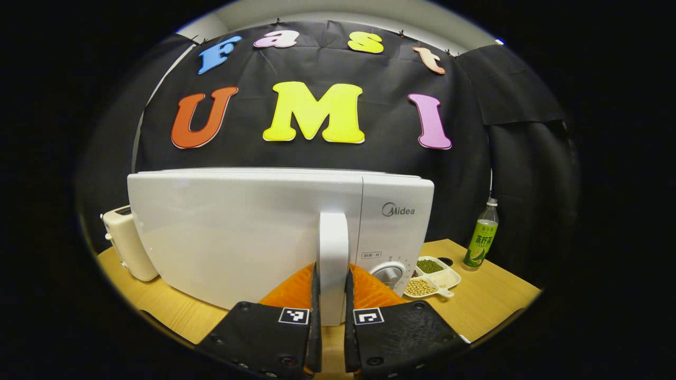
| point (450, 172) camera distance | 61.4 cm. |
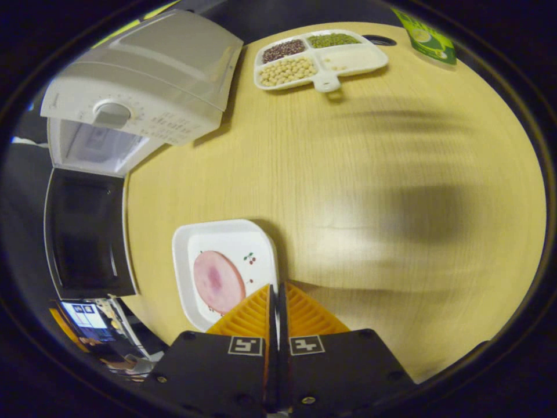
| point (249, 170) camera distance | 18.4 cm. |
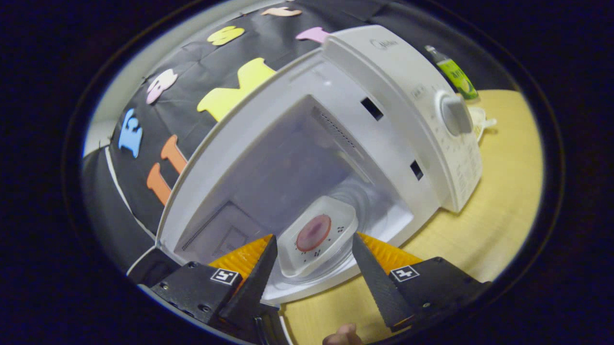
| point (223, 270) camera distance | 6.2 cm. |
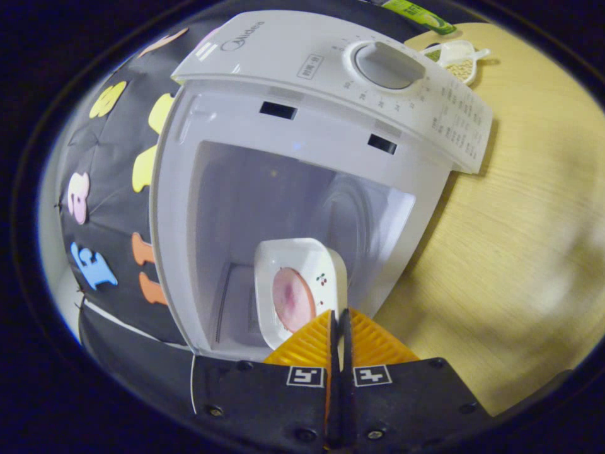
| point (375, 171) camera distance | 13.3 cm. |
